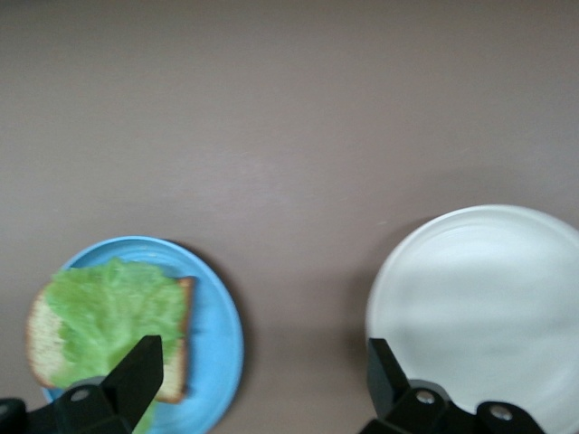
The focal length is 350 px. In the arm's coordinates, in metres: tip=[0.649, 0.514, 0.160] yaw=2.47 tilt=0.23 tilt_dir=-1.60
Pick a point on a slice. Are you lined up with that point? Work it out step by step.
Slice: pixel (93, 312)
Where the gripper would land: (303, 294)
Gap right in the image ≈ -0.164 m
Gap up in the image ≈ -0.007 m
Image right, in the arm's axes = (cos(yaw), sin(yaw)) = (cos(2.47), sin(2.47)) = (-0.783, 0.622)
Image up, in the arm's axes = (-sin(yaw), cos(yaw)) = (-0.622, -0.783)
Move = gap right * image right + gap up * image up = -0.164 * (-0.783, 0.622) + (-0.007) * (-0.622, -0.783) = (0.133, -0.097) m
New position = tip + move = (0.649, 0.514) + (0.133, -0.097) = (0.782, 0.417) m
Length of the move = sqrt(0.133^2 + (-0.097)^2) = 0.165 m
Lined up (within 0.02 m)? 0.165 >= 0.02, so no
